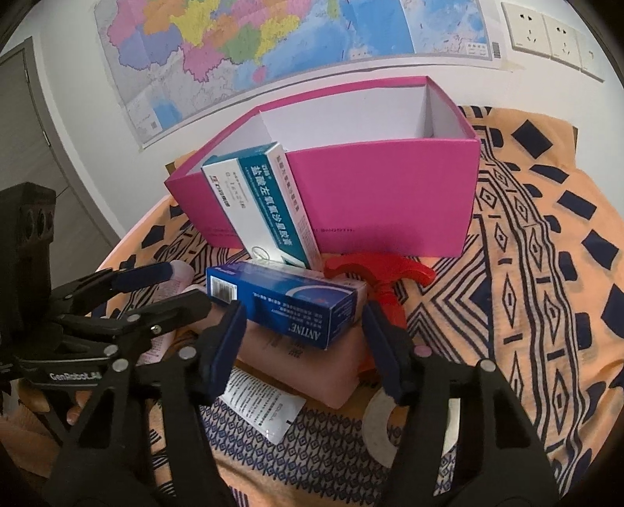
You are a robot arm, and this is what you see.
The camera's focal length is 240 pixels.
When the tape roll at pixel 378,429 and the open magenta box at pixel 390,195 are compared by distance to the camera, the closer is the tape roll.
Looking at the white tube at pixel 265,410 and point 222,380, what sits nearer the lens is point 222,380.
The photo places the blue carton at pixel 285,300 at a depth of 0.132 m.
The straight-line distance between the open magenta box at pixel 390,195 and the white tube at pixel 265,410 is 0.163 m.
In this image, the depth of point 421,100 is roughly 0.271 m.
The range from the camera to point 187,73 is 0.388 m.
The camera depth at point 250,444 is 0.114 m.
